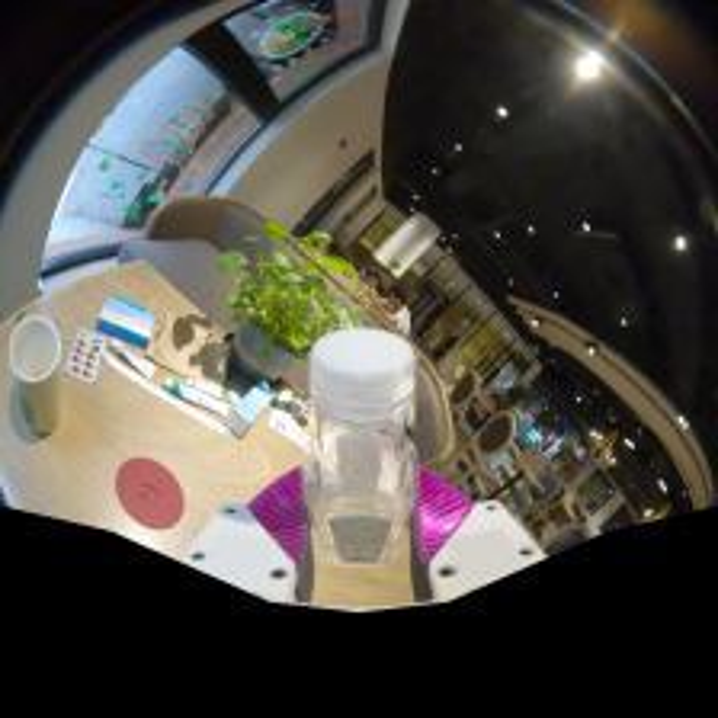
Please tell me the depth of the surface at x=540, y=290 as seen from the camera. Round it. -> 381 centimeters
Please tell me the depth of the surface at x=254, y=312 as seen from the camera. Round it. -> 45 centimeters
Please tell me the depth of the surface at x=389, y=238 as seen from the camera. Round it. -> 487 centimeters
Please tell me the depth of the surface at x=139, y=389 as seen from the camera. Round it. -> 30 centimeters
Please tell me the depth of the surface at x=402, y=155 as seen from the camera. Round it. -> 330 centimeters
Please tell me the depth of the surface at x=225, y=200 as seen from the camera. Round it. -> 116 centimeters
